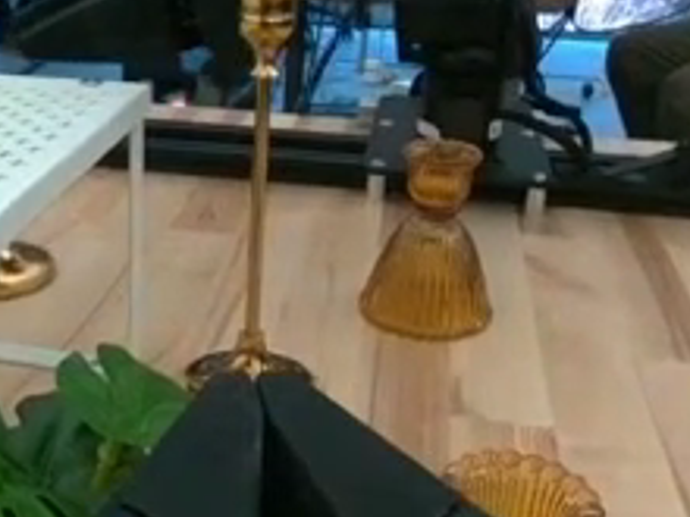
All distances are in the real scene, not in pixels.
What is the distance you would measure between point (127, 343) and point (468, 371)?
16.8 cm

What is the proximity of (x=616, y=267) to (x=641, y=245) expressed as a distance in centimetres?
5.2

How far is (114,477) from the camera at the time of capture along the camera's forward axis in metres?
0.210

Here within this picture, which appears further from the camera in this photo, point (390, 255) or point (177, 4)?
point (390, 255)

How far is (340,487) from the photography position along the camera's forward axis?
79 millimetres

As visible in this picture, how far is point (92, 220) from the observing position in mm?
662

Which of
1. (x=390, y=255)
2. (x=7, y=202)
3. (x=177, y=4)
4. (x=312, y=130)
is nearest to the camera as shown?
(x=7, y=202)

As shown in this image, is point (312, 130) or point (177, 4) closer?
point (177, 4)

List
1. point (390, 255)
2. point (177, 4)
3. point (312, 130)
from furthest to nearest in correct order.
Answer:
1. point (312, 130)
2. point (390, 255)
3. point (177, 4)

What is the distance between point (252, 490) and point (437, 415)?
0.403 meters

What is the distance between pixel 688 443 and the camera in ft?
1.549

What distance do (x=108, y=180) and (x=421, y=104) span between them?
0.235 m

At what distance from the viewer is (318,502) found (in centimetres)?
7.8

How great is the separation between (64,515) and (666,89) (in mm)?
1855

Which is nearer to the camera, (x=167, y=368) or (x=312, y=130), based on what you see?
(x=167, y=368)

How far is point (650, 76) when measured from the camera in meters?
2.034

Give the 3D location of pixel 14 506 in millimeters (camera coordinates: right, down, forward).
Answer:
(-62, 46, 183)

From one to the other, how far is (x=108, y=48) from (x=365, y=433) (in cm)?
41.8

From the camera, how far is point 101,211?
0.683m

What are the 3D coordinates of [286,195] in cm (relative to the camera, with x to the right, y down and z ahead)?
(-4.4, -4.5, 73.4)

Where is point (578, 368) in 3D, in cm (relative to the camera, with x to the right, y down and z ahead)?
(11.2, 5.4, 52.9)

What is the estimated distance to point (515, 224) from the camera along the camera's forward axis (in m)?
0.718

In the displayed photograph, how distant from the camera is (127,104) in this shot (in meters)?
0.406
